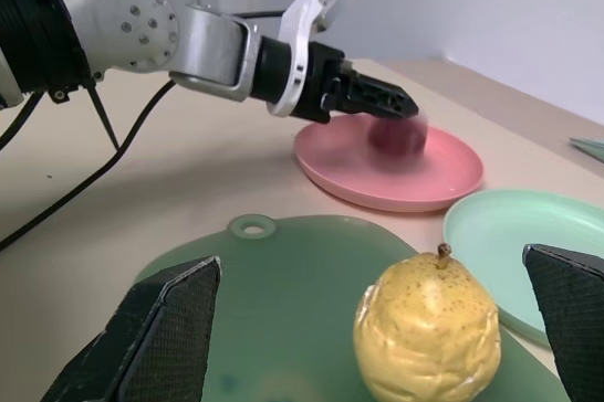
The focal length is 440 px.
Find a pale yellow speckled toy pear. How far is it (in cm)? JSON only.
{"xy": [427, 330], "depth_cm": 18.5}
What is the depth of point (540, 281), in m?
0.095
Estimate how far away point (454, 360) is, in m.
0.186
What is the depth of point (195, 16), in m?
0.295
